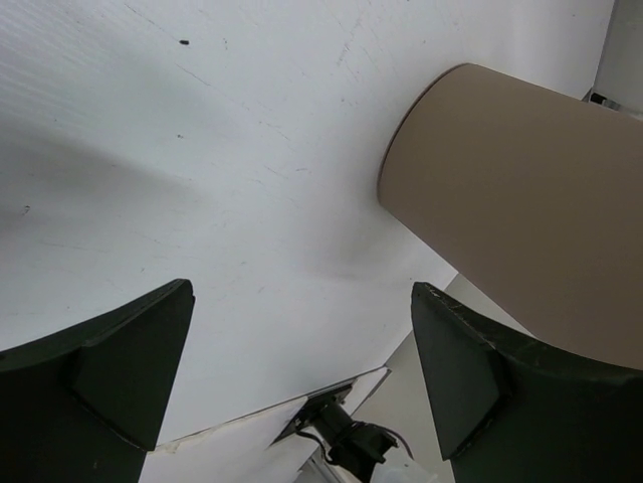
* **the spot at pixel x=623, y=58 z distance from camera:** 66.9 cm.
* **the spot at pixel x=367, y=290 depth value:** 52.6 cm.
* **Euclidean distance the spot at pixel x=330, y=60 to the spot at pixel x=493, y=233:** 16.3 cm.
* **the spot at pixel x=537, y=262 camera distance:** 26.1 cm.
* **more distant of the spot at pixel x=35, y=92 / the spot at pixel x=322, y=341:** The spot at pixel x=322, y=341.
